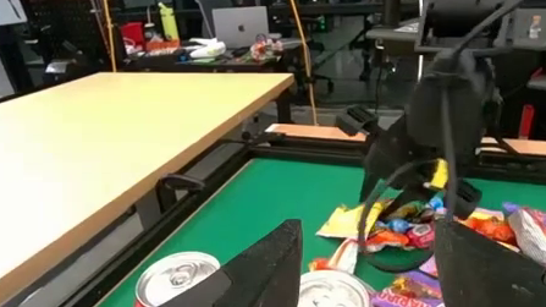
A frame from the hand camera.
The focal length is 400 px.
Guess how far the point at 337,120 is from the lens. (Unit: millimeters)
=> about 451 mm
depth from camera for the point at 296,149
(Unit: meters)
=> about 0.706 m
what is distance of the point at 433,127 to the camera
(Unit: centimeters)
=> about 31.7 cm
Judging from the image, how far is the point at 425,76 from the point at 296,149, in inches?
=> about 16.2 in
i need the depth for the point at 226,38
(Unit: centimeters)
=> about 232.7 cm
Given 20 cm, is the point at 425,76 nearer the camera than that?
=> no
